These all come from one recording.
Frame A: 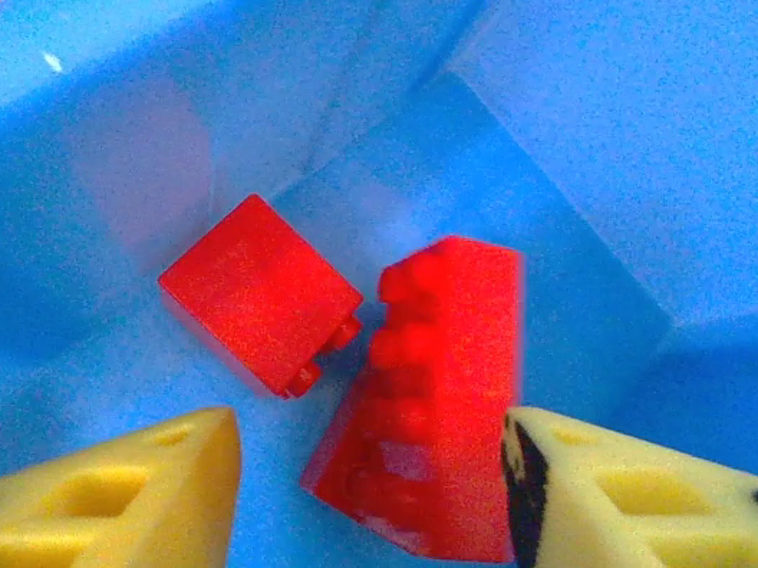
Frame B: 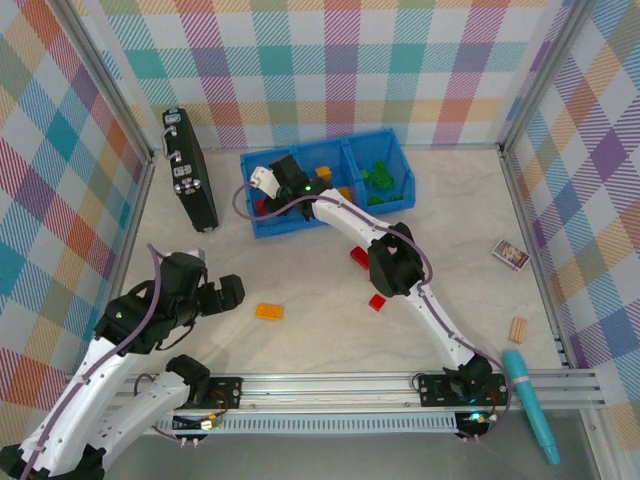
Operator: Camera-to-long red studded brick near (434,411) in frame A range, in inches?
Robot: about 4 inches
